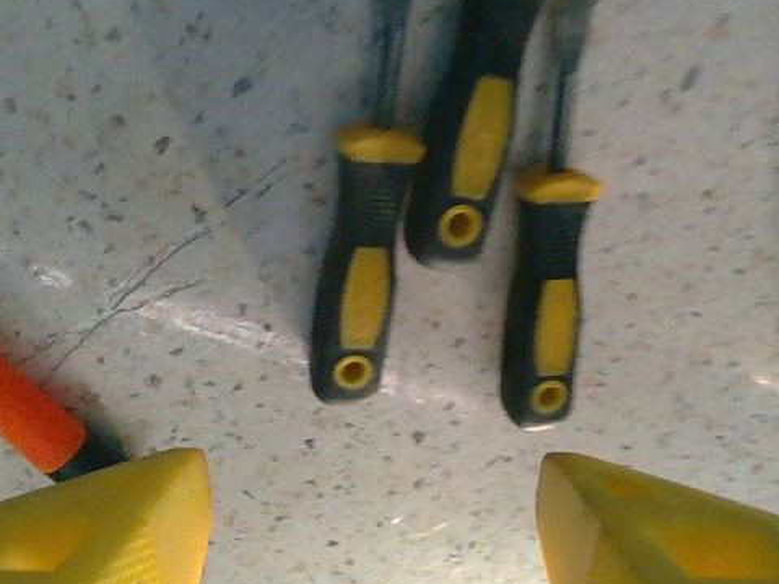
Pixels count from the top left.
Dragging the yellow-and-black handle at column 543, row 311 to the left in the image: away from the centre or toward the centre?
Toward the centre.

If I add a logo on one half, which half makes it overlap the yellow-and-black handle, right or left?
Right.

